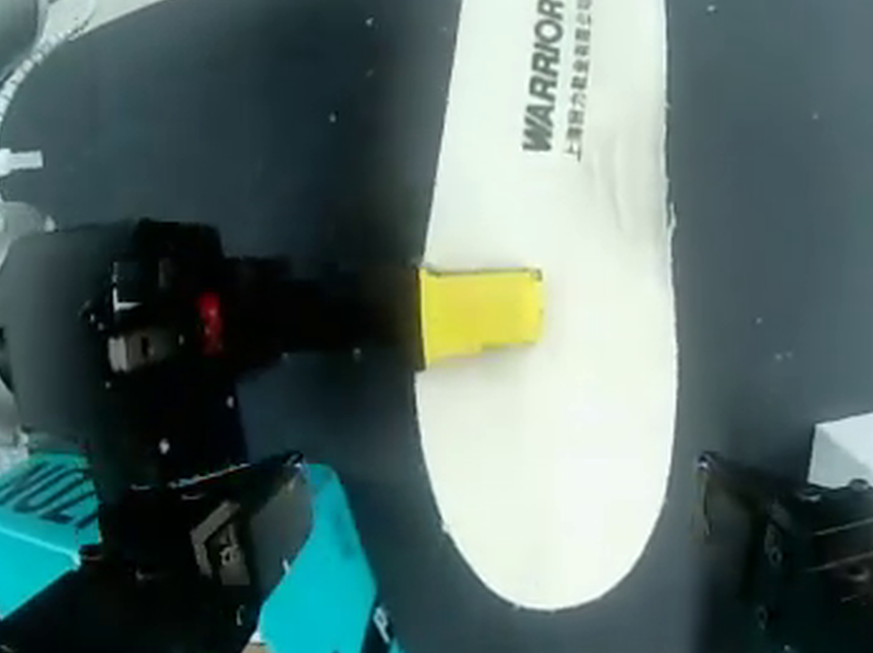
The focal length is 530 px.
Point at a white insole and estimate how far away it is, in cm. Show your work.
Location: (546, 439)
Endpoints: (427, 252), (669, 252)
Apparent span = 669 - 427 = 242 px
Physical span ~ 7.4 cm
Distance = focal length * physical span / apparent span = 530 * 7.4 / 242 = 16.2 cm
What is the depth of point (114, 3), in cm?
102.3
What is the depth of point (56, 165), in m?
0.354
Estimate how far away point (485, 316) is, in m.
0.145
